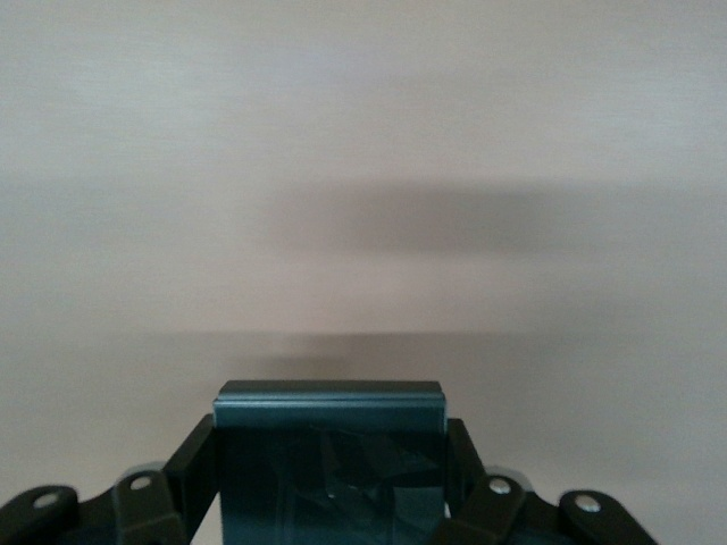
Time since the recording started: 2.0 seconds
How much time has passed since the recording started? 2.0 seconds
Report the depth value at the point at (233, 367). Give it in cm. Roughly is fine. Don't use digits. Twenty-two centimetres
Camera-to-point at (329, 483) range? Give it in cm. Roughly is fine. Don't use digits. Fourteen centimetres
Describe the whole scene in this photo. A plain, pale surface with soft, blurry shadows fills most of the view. At the bottom edge is a dark, glossy block-like piece with black jointed arms on either side, which look like part of the gripper.
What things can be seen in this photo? A dark glossy block, black jointed arms with screws, and a pale surface
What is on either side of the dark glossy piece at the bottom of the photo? Black jointed arms with silver screws
Identify whichever of the point at (26, 153) and the point at (289, 432) lies farther from the camera. The point at (26, 153)
